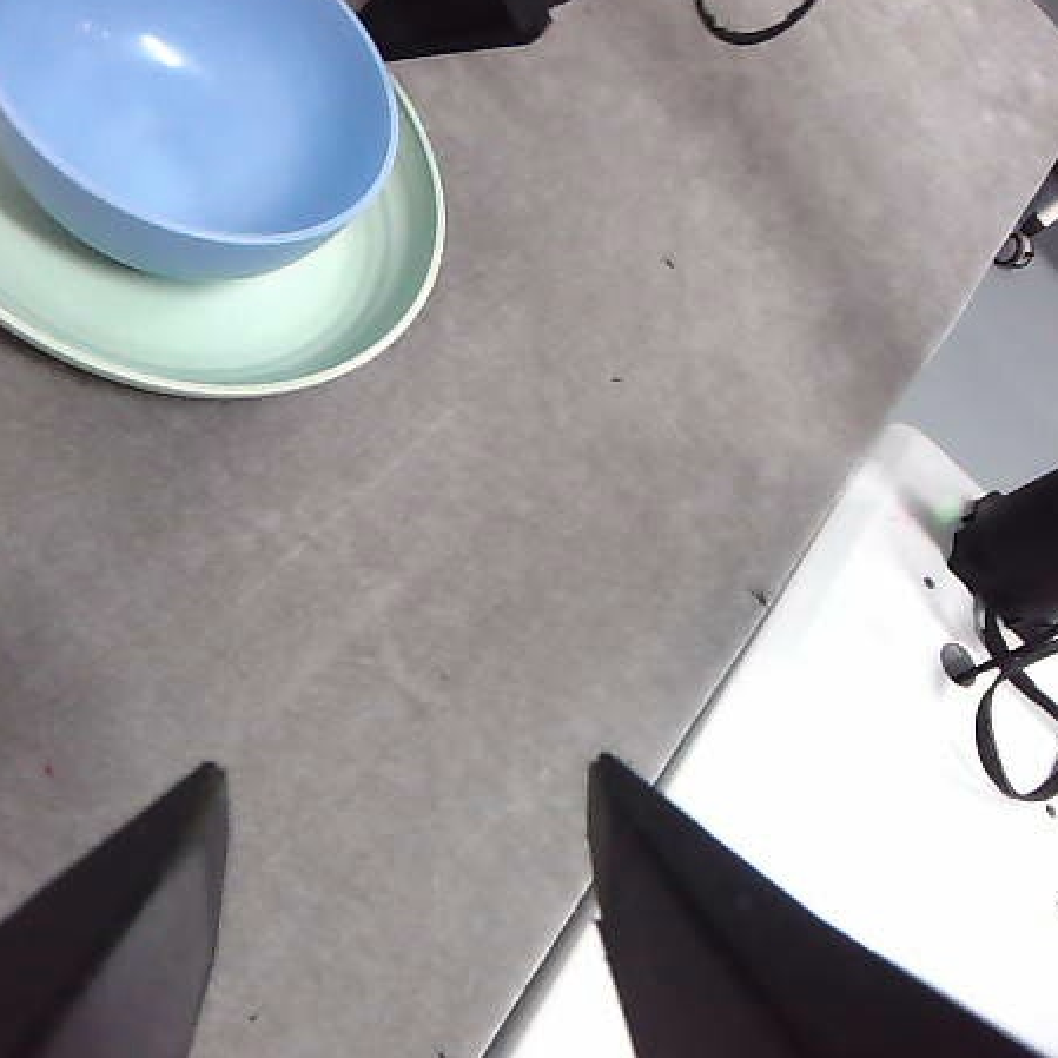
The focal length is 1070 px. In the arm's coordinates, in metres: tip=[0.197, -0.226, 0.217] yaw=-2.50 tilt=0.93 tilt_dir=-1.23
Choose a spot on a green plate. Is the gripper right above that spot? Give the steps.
Green plate: at (286, 331)
Going straight down, the gripper lands at: (141, 988)
Offset right in the image ≈ 0.022 m
Offset up in the image ≈ 0.215 m
Image right, in the arm's axes = (cos(yaw), sin(yaw)) = (cos(-2.50), sin(-2.50)) = (-0.801, -0.598)
Image up, in the arm's axes = (-sin(yaw), cos(yaw)) = (0.598, -0.801)
Move = offset right × image right + offset up × image up = 0.022 × (-0.801, -0.598) + 0.215 × (0.598, -0.801) = (0.111, -0.185) m
Goal = tip + move = (0.197, -0.226) + (0.111, -0.185) = (0.308, -0.411) m
Distance to move = √(0.111² + (-0.185)²) = 0.216 m
Lined up (within 0.02 m)? 0.216 ≥ 0.02, so no
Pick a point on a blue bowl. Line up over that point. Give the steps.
Blue bowl: at (196, 118)
Going straight down, the gripper lands at: (141, 988)
Offset right in the image ≈ -0.020 m, after correcting for the viewing angle (in raw pixels, the point is right of the landing spot)
Offset up in the image ≈ 0.293 m
Image right, in the arm's axes = (cos(yaw), sin(yaw)) = (cos(-2.50), sin(-2.50)) = (-0.801, -0.598)
Image up, in the arm's axes = (-sin(yaw), cos(yaw)) = (0.598, -0.801)
Move = offset right × image right + offset up × image up = -0.020 × (-0.801, -0.598) + 0.293 × (0.598, -0.801) = (0.191, -0.223) m
Goal = tip + move = (0.197, -0.226) + (0.191, -0.223) = (0.388, -0.449) m
Distance to move = √(0.191² + (-0.223)²) = 0.294 m
Lined up already (within 0.02 m)? 0.294 ≥ 0.02, so no
